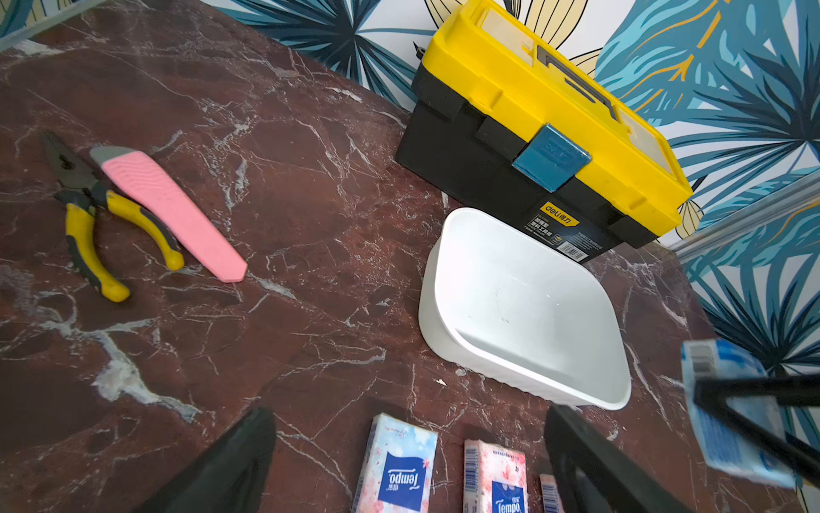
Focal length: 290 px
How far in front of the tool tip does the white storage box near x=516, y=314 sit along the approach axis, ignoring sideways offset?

236 mm ahead.

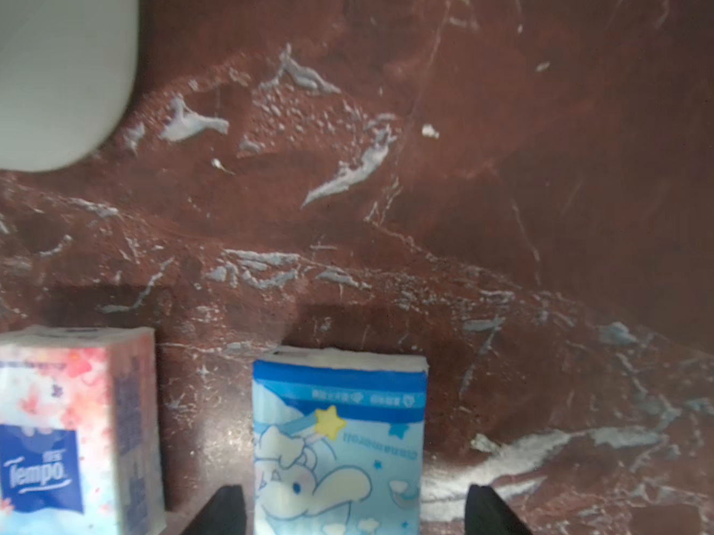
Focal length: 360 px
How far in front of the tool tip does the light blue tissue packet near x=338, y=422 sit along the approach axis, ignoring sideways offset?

17 mm ahead.

